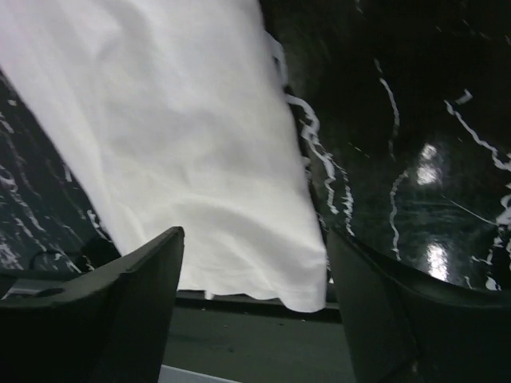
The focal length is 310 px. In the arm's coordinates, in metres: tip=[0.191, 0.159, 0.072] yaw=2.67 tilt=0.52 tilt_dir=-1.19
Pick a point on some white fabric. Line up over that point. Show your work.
White fabric: pixel (155, 95)
Spot straight below the gripper: (291, 184)
Gap right in the picture: about -0.093 m
Gap up in the picture: about 0.047 m
Picture right, in the arm's axes = (cos(yaw), sin(yaw)) = (cos(2.67), sin(2.67)) = (-0.891, 0.454)
Picture up, in the arm's axes = (-sin(yaw), cos(yaw)) = (-0.454, -0.891)
Move = gap right * picture right + gap up * picture up = -0.093 * (-0.891, 0.454) + 0.047 * (-0.454, -0.891) = (0.062, -0.084) m
Goal = tip + move = (0.191, 0.159) + (0.062, -0.084) = (0.253, 0.075) m
Distance to move = sqrt(0.062^2 + (-0.084)^2) = 0.104 m
Already lined up (within 0.02 m)? 0.104 >= 0.02, so no
